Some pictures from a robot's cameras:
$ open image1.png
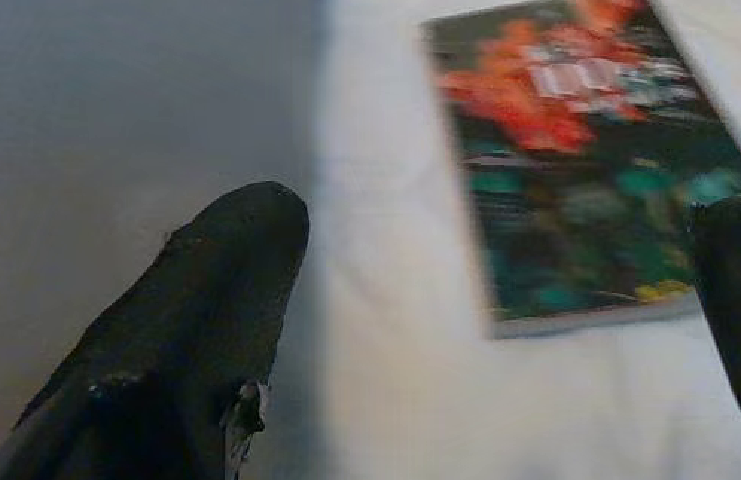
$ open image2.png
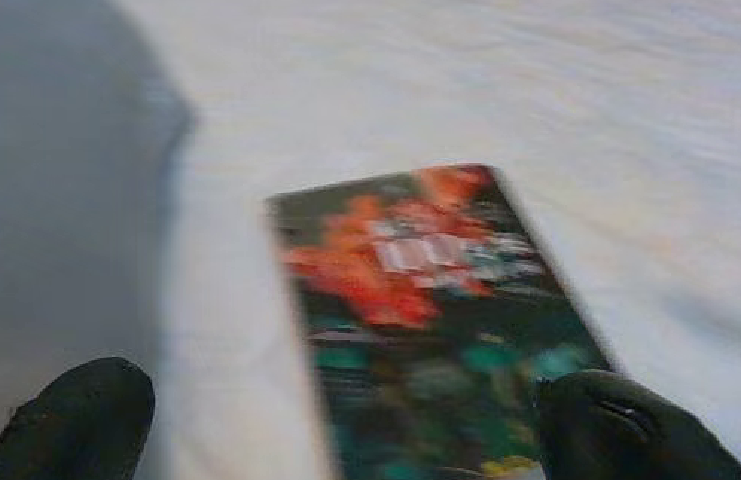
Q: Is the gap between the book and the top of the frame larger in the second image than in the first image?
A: yes
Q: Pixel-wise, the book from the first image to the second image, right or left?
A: left
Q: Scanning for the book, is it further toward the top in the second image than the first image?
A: no
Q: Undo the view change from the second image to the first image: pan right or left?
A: right
